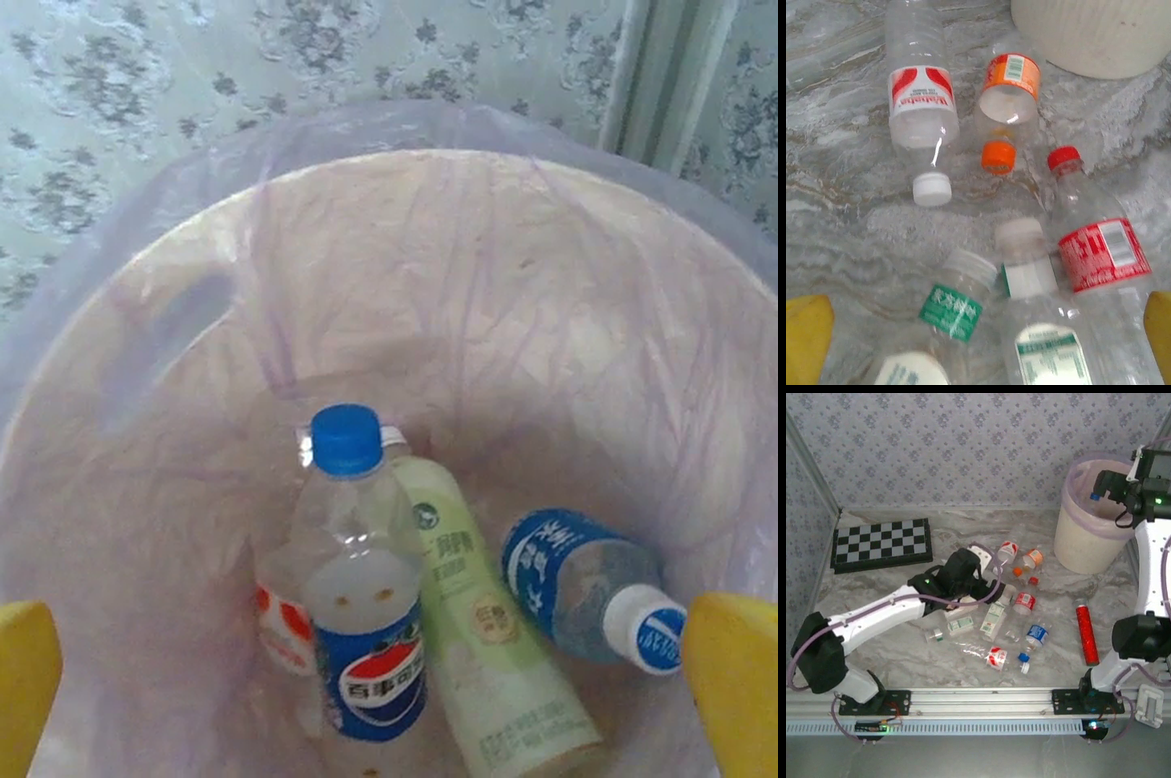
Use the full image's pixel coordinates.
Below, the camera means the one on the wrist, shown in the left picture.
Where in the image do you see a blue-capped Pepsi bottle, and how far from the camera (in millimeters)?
(363,625), 279 millimeters

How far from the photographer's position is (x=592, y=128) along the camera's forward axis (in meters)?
0.436

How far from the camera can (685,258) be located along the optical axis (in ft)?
0.759

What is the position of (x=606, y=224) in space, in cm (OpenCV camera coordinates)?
(8.6, -6.5, 25.2)

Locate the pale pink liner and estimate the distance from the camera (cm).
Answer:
(168, 326), 26.5 cm

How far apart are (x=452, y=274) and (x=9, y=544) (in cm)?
22.0

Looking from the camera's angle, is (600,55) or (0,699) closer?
(0,699)

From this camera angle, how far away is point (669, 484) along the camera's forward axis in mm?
286

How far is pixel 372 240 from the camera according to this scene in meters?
0.299

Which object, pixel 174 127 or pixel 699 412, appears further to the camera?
pixel 174 127

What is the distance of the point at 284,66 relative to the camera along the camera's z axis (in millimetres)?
346

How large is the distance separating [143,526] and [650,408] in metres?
0.228

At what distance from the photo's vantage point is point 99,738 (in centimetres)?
19.1

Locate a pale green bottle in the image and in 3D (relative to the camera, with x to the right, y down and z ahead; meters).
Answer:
[485, 647], at (0.046, 0.125, 0.306)

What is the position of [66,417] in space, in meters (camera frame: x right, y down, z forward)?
(-0.113, 0.010, 0.217)

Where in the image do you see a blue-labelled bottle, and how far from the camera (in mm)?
[574, 574], 291 mm

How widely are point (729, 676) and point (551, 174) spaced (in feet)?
0.685

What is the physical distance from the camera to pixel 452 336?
1.147ft

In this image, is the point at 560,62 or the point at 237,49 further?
the point at 560,62

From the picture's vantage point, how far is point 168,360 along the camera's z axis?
271 mm

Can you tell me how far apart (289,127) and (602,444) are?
219 millimetres
